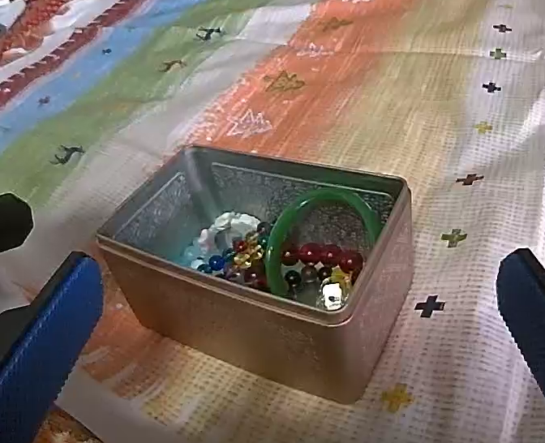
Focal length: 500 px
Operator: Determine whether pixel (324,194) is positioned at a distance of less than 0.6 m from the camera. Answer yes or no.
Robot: yes
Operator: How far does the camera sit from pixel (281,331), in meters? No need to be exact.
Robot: Maybe 0.21 m.
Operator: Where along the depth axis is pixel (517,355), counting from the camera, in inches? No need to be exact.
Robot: Roughly 9 in from the viewpoint.
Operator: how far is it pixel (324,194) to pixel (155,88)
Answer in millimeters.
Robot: I'd say 294 mm.
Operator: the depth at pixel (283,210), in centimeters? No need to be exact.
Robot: Depth: 29 cm.
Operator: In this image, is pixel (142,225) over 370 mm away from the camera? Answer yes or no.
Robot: no
